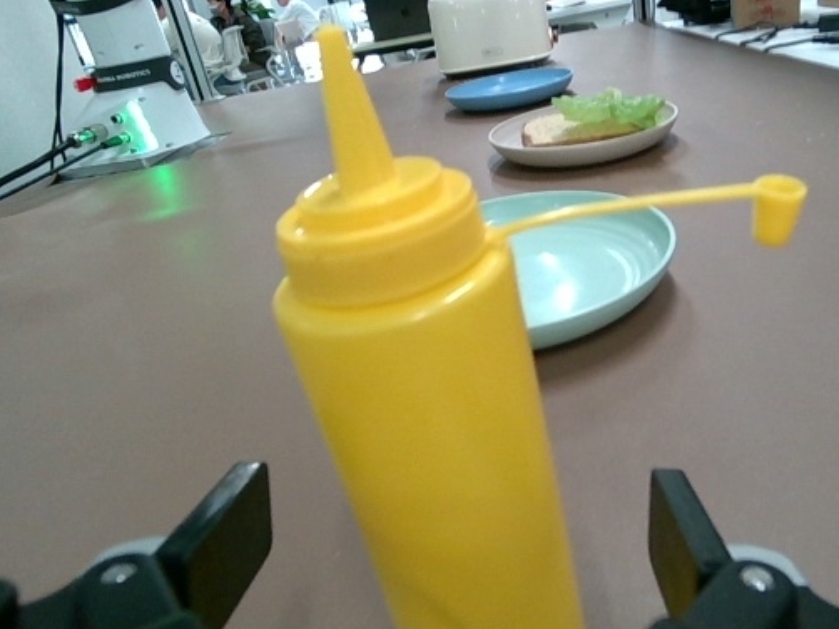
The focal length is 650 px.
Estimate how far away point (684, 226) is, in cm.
45.3
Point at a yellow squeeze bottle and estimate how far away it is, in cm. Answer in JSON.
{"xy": [398, 310], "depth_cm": 10.5}
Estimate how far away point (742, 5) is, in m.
1.36
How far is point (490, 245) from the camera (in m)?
0.11
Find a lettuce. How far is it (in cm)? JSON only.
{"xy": [614, 107], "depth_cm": 61.1}
